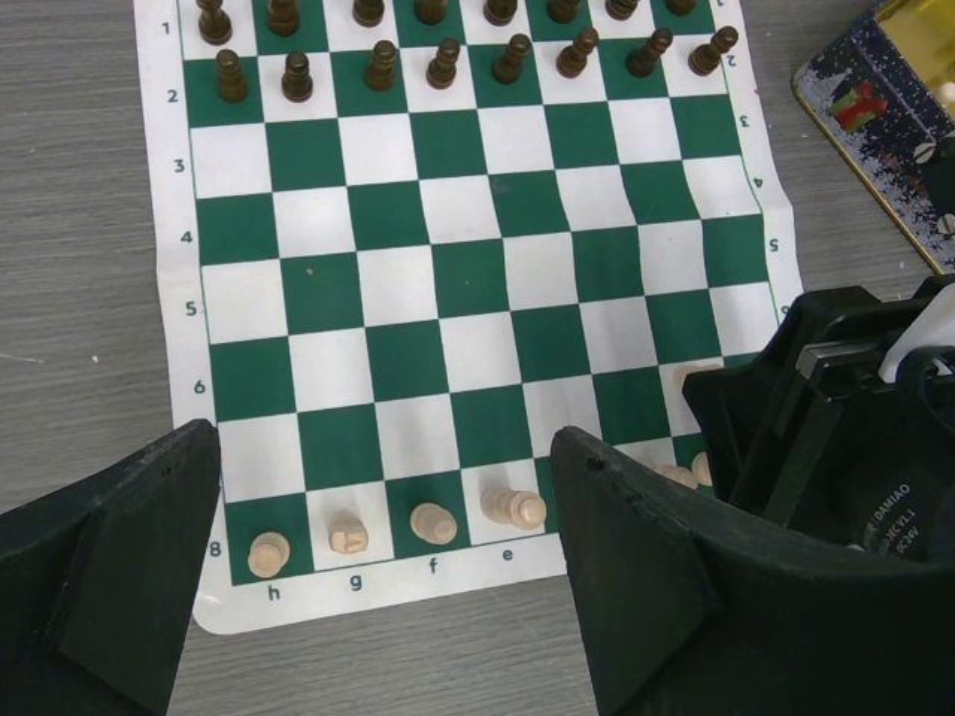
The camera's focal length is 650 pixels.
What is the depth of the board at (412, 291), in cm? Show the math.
Physical size: about 33.1 cm
Edge pixels: (165, 319), (792, 250)
Size in the image = sqrt((792 - 165)^2 + (319 - 250)^2) = 631 px
Depth = focal length * physical size / size in the image = 650 * 33.1 / 631 = 34.1 cm
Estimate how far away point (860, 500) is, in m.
0.19
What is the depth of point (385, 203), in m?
0.32
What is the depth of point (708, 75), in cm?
36.0
